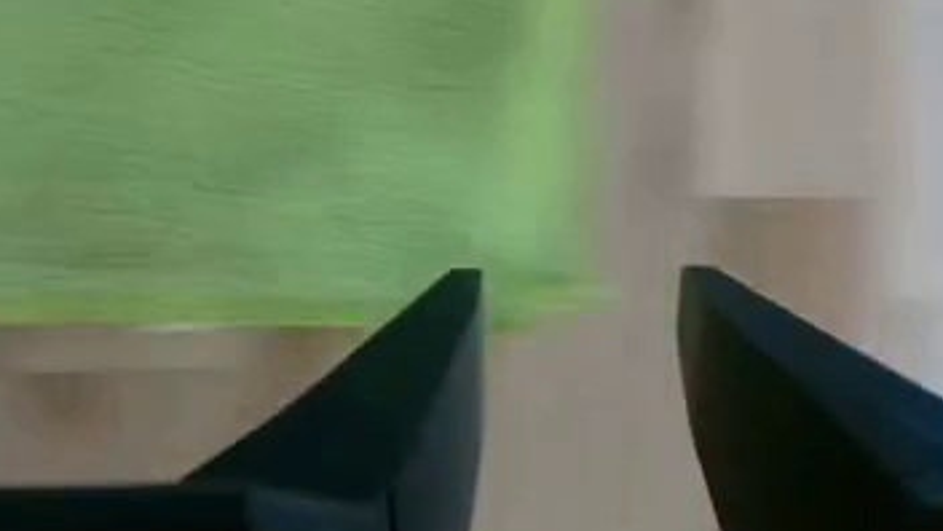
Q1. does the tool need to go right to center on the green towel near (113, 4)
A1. no

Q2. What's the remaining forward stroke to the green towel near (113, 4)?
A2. 4.8 centimeters

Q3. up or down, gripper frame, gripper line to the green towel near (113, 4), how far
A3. up: 2.9 centimeters

